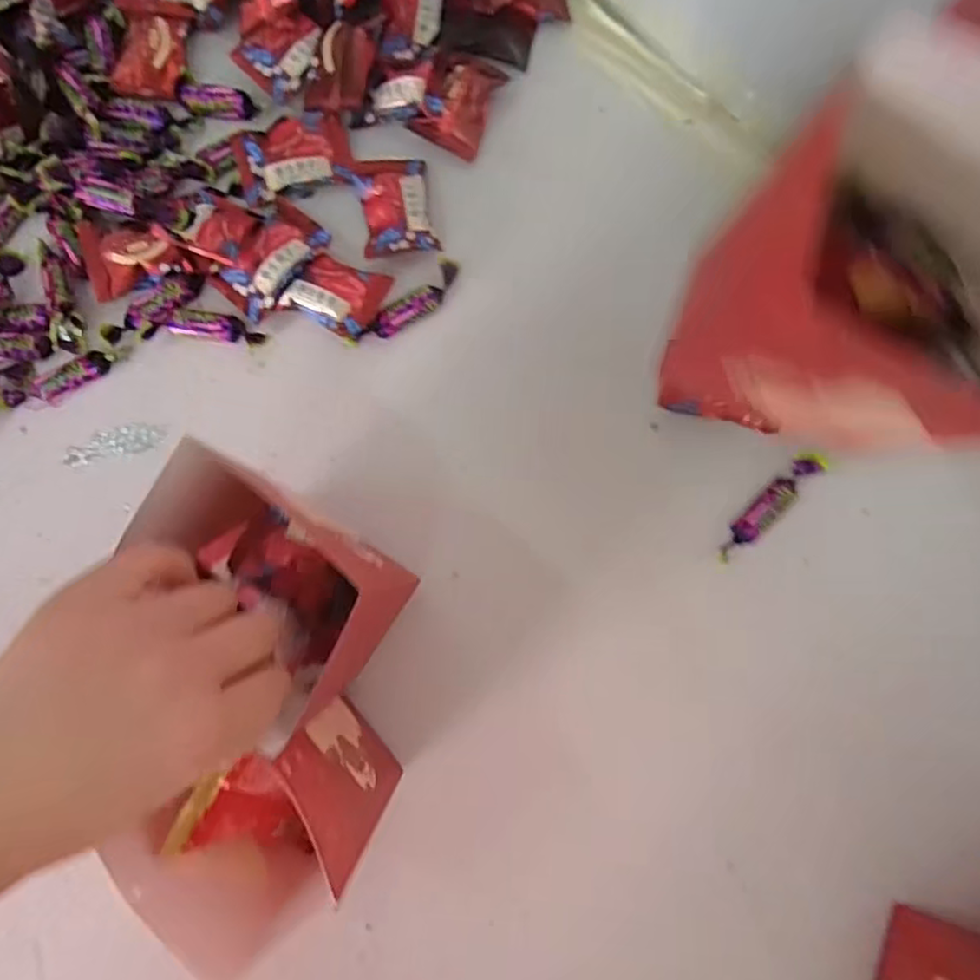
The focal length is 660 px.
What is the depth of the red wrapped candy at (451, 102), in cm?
43.2
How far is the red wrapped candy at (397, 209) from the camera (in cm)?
42.5
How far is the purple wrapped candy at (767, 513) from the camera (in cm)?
39.1
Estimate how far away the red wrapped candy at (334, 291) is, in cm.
41.1
